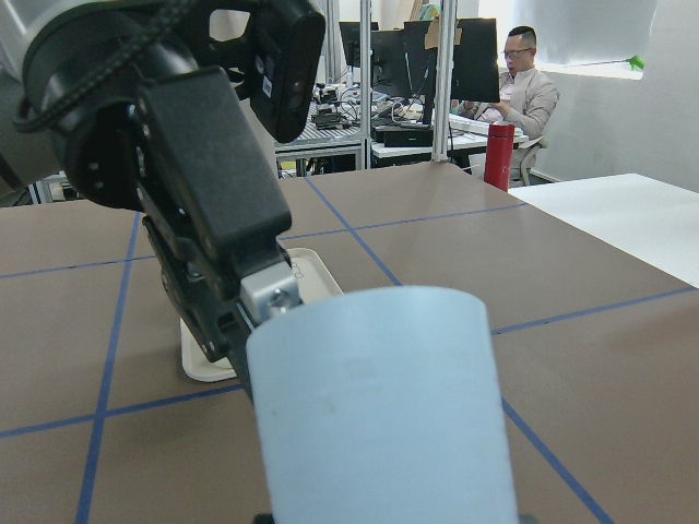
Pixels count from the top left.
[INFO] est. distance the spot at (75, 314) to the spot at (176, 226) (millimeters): 586
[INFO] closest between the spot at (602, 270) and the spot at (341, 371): spot at (341, 371)
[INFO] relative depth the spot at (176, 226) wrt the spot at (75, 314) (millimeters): -490
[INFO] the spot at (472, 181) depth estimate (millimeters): 1232
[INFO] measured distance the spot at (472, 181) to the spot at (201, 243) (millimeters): 1116
